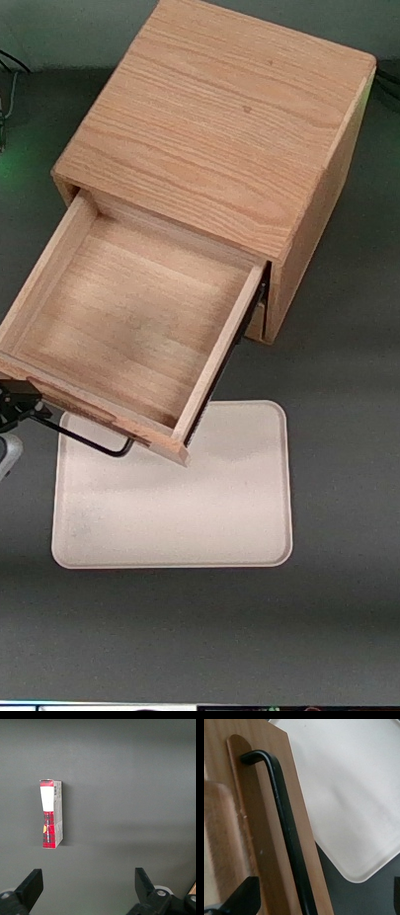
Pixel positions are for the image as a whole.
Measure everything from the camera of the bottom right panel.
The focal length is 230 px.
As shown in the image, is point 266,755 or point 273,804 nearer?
point 266,755

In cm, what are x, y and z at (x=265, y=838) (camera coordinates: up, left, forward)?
(-1.8, 2.9, 19.5)

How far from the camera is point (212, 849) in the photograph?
0.162 metres

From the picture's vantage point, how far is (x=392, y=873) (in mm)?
401

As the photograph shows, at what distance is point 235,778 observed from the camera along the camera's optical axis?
187 mm

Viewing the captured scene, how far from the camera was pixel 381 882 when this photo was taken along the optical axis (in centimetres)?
41.2

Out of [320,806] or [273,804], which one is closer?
[273,804]

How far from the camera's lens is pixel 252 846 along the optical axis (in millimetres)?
180

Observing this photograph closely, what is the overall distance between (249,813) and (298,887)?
69 mm

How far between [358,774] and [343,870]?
0.615 ft

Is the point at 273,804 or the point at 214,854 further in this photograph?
the point at 273,804

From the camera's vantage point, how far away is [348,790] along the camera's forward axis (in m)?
0.432

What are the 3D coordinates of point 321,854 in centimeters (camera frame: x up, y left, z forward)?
(-7.7, -4.0, 47.1)

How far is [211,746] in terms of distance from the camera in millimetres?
178

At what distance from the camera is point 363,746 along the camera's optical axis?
0.412 m

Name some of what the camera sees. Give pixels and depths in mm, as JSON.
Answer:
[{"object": "handle", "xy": [286, 838], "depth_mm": 184}]

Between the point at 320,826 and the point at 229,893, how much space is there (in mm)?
316

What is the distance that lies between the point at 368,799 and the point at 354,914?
22.3 cm
